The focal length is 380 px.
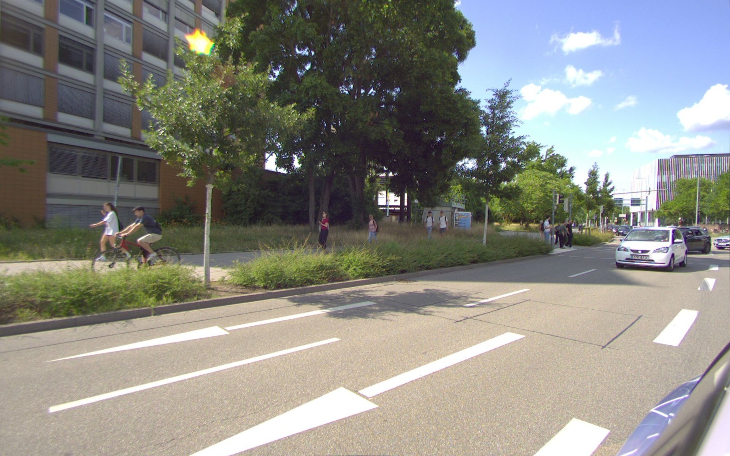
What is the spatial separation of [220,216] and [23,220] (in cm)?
1133

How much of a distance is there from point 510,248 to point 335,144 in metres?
8.52

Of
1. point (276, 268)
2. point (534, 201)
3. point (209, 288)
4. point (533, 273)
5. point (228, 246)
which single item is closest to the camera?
point (209, 288)

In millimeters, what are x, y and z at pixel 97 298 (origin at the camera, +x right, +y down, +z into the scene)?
(-4174, 1142, 5997)

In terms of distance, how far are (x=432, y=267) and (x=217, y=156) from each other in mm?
7163

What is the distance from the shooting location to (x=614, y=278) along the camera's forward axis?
10.7m

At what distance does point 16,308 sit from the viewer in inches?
234

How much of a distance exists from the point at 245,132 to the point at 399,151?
12.3 meters

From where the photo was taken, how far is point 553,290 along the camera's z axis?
8.58 metres

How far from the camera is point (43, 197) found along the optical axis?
17.8 m

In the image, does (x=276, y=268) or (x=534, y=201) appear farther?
(x=534, y=201)

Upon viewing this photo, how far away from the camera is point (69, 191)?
62.5ft

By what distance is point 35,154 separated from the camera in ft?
57.5

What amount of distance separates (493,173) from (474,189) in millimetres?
1027

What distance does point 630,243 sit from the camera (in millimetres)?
13494

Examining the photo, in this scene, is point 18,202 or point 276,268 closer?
point 276,268

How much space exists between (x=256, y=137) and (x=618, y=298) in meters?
8.04

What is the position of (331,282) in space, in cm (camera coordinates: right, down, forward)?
(-70, 136, 914)

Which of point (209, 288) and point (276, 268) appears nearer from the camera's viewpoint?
point (209, 288)

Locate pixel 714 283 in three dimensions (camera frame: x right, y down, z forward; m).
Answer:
(9.09, 1.48, 9.69)

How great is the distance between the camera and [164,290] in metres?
6.88

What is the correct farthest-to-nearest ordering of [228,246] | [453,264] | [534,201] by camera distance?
[534,201]
[228,246]
[453,264]

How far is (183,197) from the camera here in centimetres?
2451
